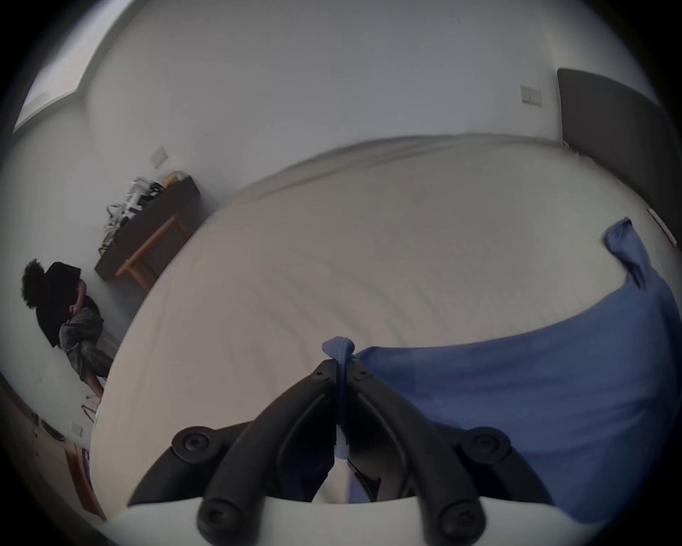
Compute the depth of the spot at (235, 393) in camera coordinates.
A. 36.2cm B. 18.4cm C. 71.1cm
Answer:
B.
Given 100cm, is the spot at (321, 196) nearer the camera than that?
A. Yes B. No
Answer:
A.
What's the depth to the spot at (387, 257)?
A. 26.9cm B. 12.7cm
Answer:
A.
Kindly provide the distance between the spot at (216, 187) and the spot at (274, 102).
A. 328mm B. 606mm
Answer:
B.
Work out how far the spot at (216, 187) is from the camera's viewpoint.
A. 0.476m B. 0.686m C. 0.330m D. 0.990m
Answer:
D.
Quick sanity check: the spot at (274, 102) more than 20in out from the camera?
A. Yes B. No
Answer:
A.
